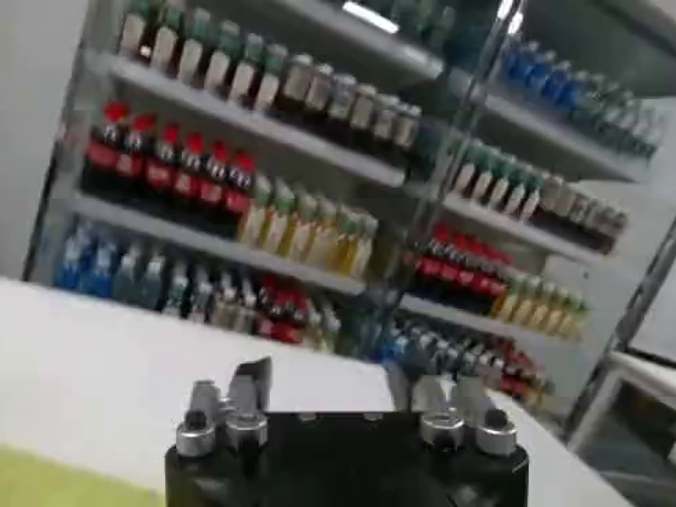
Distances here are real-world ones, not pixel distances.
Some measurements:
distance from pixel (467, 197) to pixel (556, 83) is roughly 0.5 meters
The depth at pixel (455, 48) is 1.4 meters.
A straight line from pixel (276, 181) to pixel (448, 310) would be 0.7 meters long.
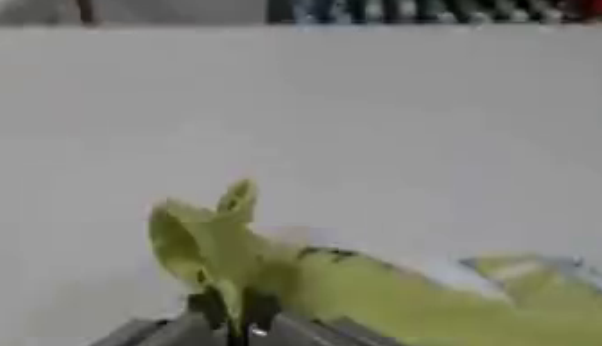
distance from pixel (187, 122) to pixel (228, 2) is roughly 1.6 meters
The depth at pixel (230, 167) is 0.4 meters.
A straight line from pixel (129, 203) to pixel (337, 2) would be 1.2 meters long.
